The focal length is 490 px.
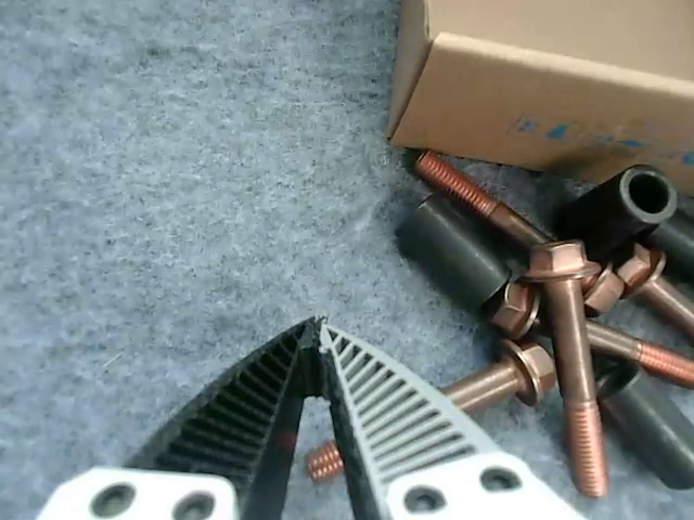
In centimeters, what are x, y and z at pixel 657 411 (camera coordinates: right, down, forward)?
(8.8, 4.3, 13.9)

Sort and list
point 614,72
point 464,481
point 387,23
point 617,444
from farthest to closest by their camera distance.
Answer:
point 387,23 > point 617,444 > point 614,72 > point 464,481

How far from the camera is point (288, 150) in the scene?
161 mm

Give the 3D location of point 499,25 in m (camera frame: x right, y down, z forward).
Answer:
(0.056, -0.087, 0.181)

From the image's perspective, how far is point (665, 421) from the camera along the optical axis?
13.8cm

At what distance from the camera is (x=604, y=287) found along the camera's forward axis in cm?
14.6

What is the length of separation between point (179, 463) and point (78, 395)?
0.241ft

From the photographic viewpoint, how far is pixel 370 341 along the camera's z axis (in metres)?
0.149

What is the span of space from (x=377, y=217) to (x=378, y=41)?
66 mm

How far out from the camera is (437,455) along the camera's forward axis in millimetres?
79

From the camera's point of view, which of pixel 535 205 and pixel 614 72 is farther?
pixel 535 205

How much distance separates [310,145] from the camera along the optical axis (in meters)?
0.162

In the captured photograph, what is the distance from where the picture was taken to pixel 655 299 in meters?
0.155

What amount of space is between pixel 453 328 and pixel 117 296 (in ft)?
0.332

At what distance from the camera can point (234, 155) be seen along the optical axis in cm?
15.8

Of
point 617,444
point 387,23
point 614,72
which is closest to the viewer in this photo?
point 614,72

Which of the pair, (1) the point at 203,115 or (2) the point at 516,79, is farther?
(1) the point at 203,115

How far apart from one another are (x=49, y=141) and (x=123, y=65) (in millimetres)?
34

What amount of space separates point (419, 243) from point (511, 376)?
46 millimetres

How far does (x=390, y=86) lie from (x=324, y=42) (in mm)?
28

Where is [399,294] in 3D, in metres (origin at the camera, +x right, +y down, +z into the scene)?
(0.017, 0.011, 0.153)

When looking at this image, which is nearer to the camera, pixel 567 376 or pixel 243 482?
pixel 243 482

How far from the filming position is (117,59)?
161 millimetres
